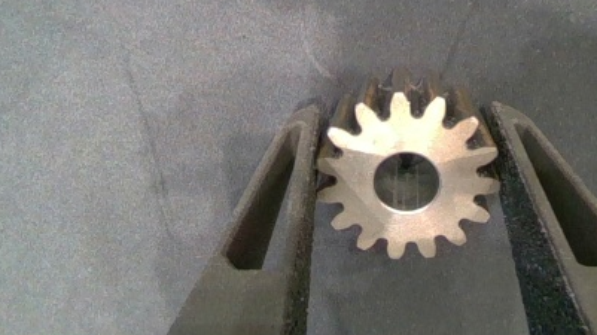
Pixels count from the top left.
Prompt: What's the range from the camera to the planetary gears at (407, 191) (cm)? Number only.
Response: 11.5

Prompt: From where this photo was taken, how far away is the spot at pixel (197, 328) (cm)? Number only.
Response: 7.1

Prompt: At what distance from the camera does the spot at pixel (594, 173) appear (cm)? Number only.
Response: 12.1

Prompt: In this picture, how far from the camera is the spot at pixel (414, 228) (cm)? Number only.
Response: 11.2

